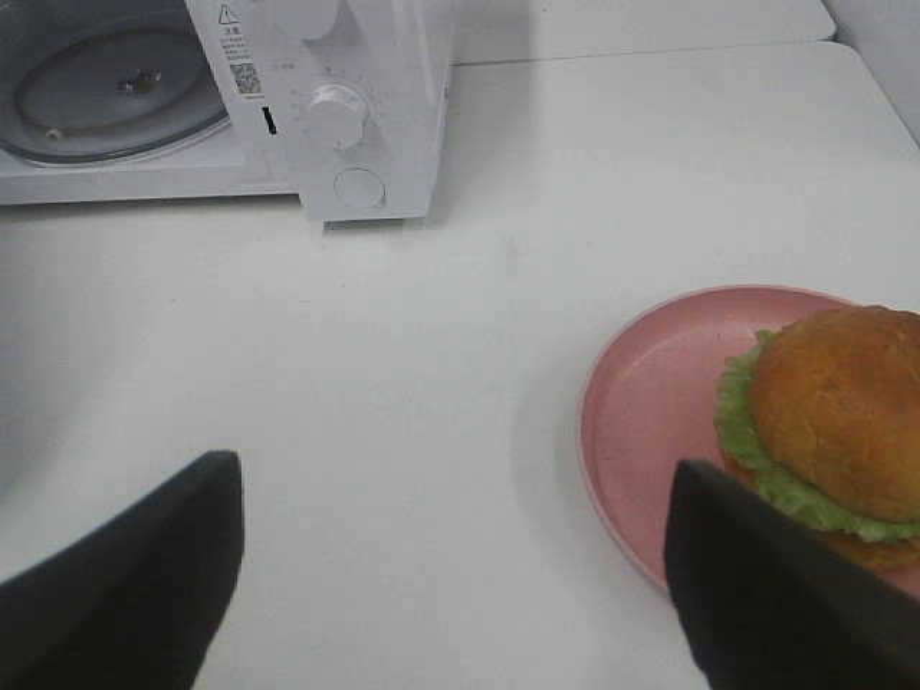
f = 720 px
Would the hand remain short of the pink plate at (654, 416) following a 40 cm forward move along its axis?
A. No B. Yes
A

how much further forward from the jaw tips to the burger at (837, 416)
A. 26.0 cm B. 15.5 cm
B

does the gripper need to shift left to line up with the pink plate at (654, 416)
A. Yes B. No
B

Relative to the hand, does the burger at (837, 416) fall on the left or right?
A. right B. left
A

